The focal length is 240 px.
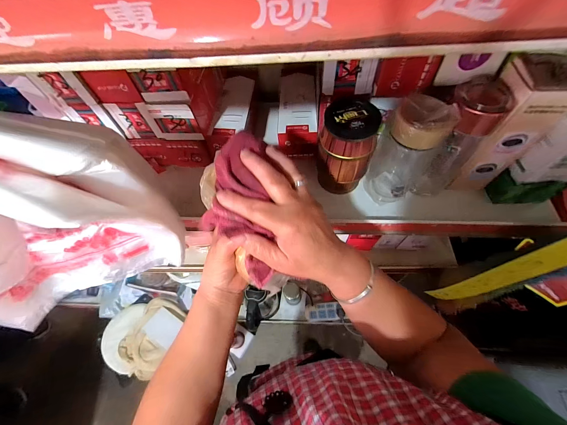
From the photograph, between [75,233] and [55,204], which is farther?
[75,233]

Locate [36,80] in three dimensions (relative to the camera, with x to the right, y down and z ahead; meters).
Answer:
(-0.335, -0.179, 0.331)

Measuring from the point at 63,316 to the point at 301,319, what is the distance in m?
1.270

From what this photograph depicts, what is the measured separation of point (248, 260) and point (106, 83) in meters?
0.320

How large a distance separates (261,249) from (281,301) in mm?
960

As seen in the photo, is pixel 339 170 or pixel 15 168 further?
pixel 339 170

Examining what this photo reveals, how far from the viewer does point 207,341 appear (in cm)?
28.3

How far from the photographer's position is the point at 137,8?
112 millimetres

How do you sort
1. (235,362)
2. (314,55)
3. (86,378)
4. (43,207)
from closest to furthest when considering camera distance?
(314,55) → (43,207) → (235,362) → (86,378)

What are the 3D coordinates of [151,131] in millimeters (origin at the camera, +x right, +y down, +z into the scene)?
(-224, -137, 415)

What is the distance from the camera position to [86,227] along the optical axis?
0.894ft

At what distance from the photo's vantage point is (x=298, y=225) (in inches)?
8.97

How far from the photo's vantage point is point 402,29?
0.377ft

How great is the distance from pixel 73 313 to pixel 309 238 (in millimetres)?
1695

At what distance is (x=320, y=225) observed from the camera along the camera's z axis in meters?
0.245

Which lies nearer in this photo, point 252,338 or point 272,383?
point 272,383

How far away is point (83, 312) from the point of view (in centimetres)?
137.5

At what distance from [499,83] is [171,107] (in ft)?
1.457

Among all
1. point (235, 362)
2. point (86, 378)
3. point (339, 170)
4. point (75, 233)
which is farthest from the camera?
point (86, 378)

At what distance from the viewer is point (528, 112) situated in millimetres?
282

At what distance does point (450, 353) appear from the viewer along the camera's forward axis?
0.890ft

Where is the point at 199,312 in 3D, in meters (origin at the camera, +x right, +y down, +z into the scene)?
(-0.100, 0.119, 0.291)

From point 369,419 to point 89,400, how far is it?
1.787 m
